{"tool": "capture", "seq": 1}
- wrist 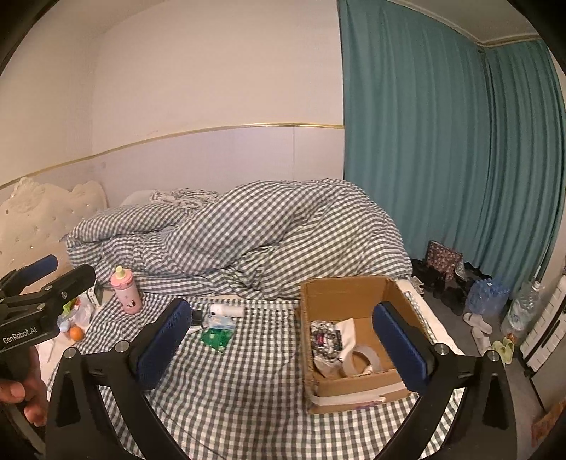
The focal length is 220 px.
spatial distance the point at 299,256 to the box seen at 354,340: 0.283 metres
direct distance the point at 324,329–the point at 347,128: 1.293 metres
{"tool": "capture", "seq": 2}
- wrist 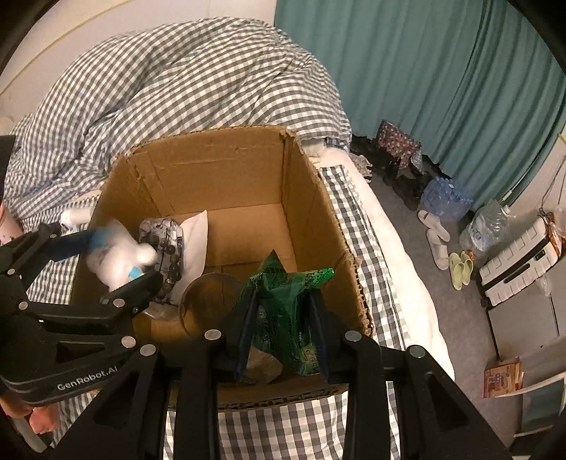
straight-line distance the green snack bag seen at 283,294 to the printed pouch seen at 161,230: 0.204 metres
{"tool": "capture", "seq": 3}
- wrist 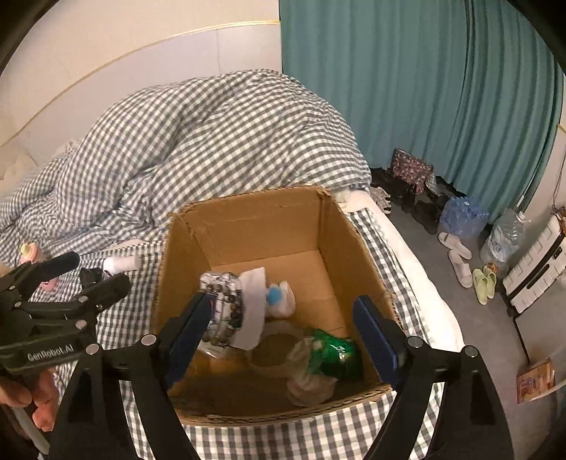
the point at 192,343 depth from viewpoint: 0.091 metres
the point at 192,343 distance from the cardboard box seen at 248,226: 0.258 metres
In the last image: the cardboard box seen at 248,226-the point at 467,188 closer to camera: The cardboard box seen at 248,226
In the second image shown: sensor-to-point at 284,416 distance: 0.188 metres
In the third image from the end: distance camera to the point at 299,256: 0.618 metres
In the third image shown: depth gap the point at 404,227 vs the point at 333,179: 0.863 metres
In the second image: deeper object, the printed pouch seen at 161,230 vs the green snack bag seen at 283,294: The printed pouch
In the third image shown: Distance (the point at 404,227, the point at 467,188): 1.015 metres
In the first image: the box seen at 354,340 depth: 0.418 metres
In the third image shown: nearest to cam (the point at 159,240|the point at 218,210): The point at 218,210
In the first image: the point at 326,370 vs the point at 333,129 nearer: The point at 326,370
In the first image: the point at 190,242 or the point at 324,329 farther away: The point at 190,242
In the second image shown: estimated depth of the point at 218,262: 0.298 metres
